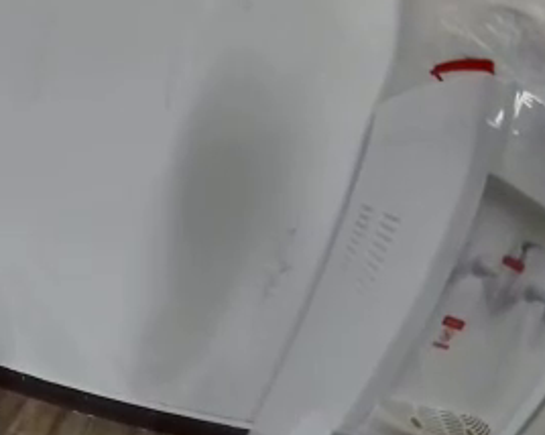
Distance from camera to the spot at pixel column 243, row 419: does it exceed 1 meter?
no
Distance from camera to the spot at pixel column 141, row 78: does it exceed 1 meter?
no
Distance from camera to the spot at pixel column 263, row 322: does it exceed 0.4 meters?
yes
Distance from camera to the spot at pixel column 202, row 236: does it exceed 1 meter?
no
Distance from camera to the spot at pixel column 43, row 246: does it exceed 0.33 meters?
yes
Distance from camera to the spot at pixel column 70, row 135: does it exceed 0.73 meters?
no
